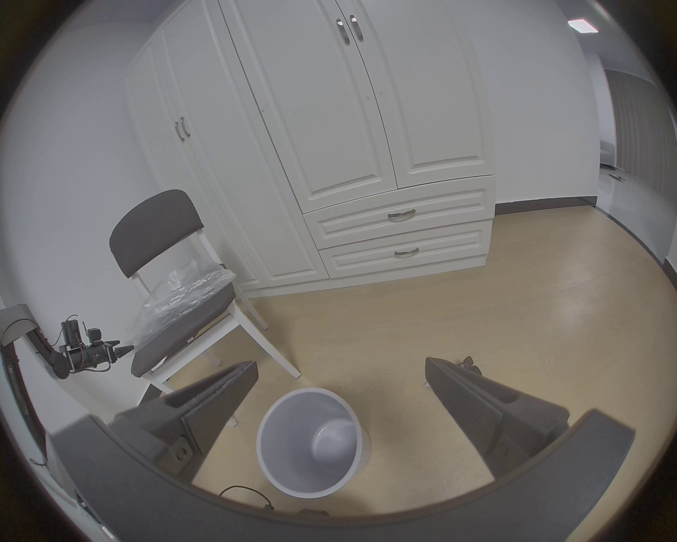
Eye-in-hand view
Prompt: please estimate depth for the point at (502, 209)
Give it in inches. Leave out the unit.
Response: 40.7

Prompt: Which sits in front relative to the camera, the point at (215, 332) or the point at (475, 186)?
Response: point at (215, 332)

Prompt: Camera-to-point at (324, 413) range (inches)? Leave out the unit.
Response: 16.5

